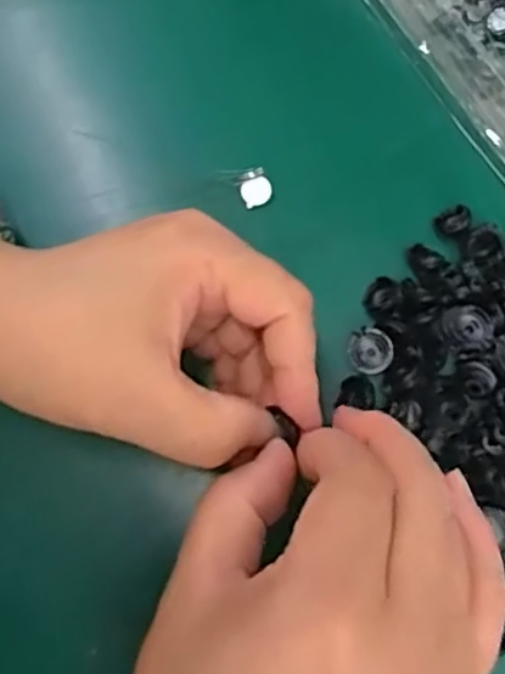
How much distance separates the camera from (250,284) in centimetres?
21.1

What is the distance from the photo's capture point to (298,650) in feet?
0.56

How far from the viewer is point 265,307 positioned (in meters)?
0.21

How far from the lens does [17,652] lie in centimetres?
29.3

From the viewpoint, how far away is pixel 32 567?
29.9 centimetres

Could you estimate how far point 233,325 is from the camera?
0.818ft

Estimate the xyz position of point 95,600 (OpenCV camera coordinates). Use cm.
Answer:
(-5.7, 9.1, 29.9)

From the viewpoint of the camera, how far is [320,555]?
7.02 inches

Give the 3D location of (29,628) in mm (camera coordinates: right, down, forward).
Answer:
(-79, 98, 295)

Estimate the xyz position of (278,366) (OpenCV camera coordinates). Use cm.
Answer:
(0.9, 0.6, 22.5)

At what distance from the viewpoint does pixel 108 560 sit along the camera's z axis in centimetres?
30.2

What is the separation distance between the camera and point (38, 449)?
302mm
